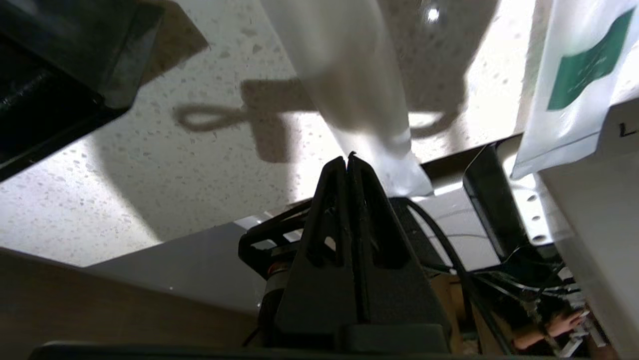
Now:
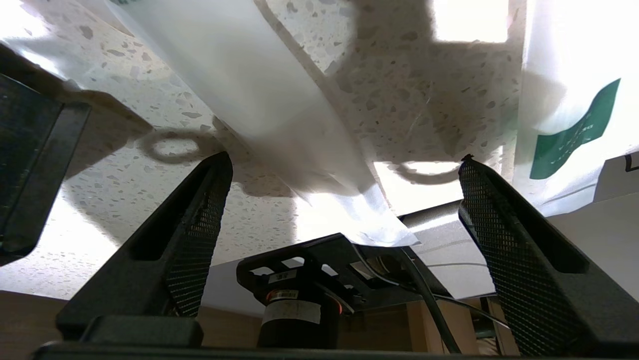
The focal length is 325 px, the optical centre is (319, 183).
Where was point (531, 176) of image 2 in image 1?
[548, 107]
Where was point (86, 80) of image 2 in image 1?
out of view
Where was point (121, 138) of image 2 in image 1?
[174, 56]
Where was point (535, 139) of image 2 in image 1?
[558, 62]
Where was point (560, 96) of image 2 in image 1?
[587, 13]
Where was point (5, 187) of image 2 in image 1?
[102, 57]
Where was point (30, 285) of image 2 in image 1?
[38, 242]
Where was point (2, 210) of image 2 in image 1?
[101, 75]
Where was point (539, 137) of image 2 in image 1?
[562, 59]
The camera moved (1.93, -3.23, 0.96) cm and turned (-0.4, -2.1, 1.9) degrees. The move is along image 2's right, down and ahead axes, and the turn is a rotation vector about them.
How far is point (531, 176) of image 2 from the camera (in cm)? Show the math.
Same point in image 1: (548, 107)
Lens distortion: small
Corrected for the turn = (548, 107) rotated by (0.4, 2.1, -1.9) degrees = (564, 95)
Parallax in y = 95 − 176 = -81 px
Pixels from centre = 95 − 183 = -88 px
Depth = (focal length × move down − pixels from centre × move ahead) / parallax = (325 × (-3.23) − (-88) × 0.96) / (-81) = (-1049.75 − (-84.48)) / (-81) = -965.27 / (-81) = 11.9 cm
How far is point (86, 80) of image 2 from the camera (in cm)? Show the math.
Same point in image 1: out of view, so can't triangulate
Estimated depth ≈ 9.6 cm
